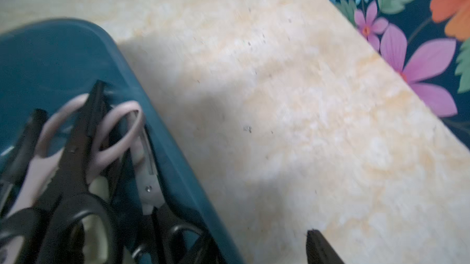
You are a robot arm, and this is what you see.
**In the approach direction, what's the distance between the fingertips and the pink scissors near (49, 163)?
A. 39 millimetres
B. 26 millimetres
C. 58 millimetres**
A. 39 millimetres

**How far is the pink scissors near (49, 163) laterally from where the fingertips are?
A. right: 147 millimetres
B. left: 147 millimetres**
B. left: 147 millimetres

